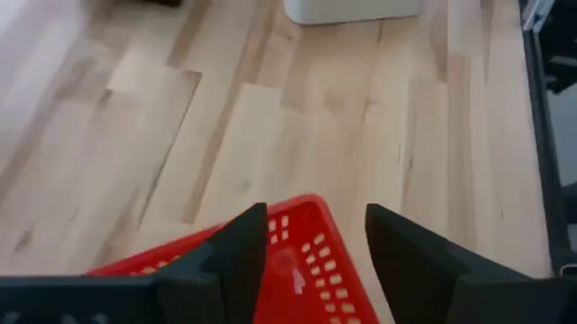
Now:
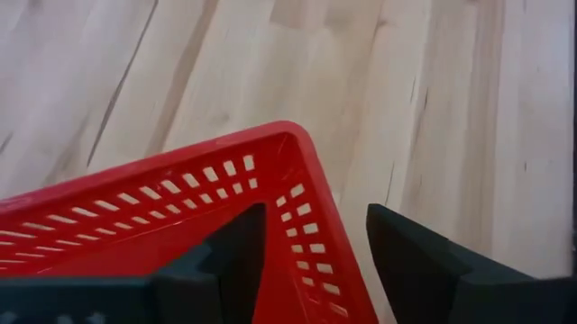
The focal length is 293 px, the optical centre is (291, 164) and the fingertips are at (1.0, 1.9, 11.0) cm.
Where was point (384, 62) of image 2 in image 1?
[374, 134]
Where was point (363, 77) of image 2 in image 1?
[358, 147]
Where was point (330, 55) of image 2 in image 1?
[330, 130]
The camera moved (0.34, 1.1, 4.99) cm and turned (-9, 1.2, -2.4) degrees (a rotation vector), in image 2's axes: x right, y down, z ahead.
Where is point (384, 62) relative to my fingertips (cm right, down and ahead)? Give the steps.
In image 1: (374, 134)
Lens distortion: small
With the camera's turn undone = (374, 134) rotated by (9, -1.2, 2.4) degrees = (372, 90)
Shift in y = 90 - 62 = 28 px
Pixels from centre = 90 - 164 = -74 px
Depth = (focal length × move down - pixels from centre × move ahead) / shift = (293 × 1.1 - (-74) × 4.99) / 28 = (322.3 - (-369.26)) / 28 = 691.56 / 28 = 24.7 cm
Right of the camera = (x - centre x) × depth / focal length = (384 - 291) × 24.7 / 293 = 7.8 cm
Down from the camera = (y - centre y) × depth / focal length = (62 - 164) × 24.7 / 293 = -8.6 cm
Offset = (right, down, depth) - fingertips = (7.8, -8.6, 24.7) - (1.0, 1.9, 11.0) = (6.8, -10.5, 13.7) cm
Would the fingertips close on that exact spot? no
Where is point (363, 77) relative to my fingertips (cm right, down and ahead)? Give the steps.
In image 1: (358, 147)
Lens distortion: small
With the camera's turn undone = (358, 147) rotated by (9, -1.2, 2.4) degrees = (355, 103)
Shift in y = 103 - 77 = 26 px
Pixels from centre = 103 - 164 = -61 px
Depth = (focal length × move down - pixels from centre × move ahead) / shift = (293 × 1.1 - (-61) × 4.99) / 26 = (322.3 - (-304.39)) / 26 = 626.69 / 26 = 24.1 cm
Right of the camera = (x - centre x) × depth / focal length = (363 - 291) × 24.1 / 293 = 5.9 cm
Down from the camera = (y - centre y) × depth / focal length = (77 - 164) × 24.1 / 293 = -7.2 cm
Offset = (right, down, depth) - fingertips = (5.9, -7.2, 24.1) - (1.0, 1.9, 11.0) = (4.9, -9.1, 13.1) cm
Would the fingertips close on that exact spot? no
